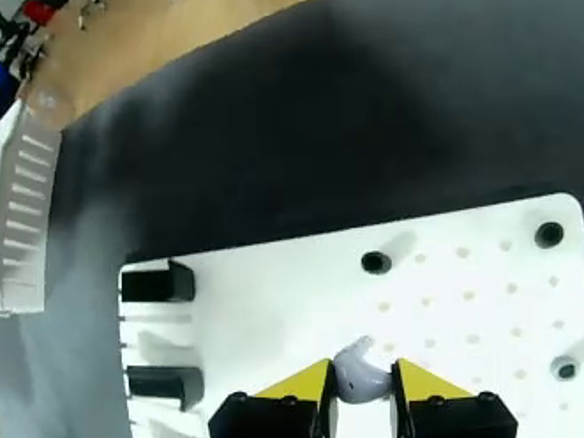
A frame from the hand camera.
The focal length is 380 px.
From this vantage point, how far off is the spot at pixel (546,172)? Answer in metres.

0.150 metres

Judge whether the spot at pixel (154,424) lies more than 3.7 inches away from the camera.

yes

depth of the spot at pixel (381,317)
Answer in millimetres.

169 millimetres

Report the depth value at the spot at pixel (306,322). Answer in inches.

7.4 inches

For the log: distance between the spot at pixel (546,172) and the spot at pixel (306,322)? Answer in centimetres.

14.3 centimetres

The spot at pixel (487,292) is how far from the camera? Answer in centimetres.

14.7 centimetres

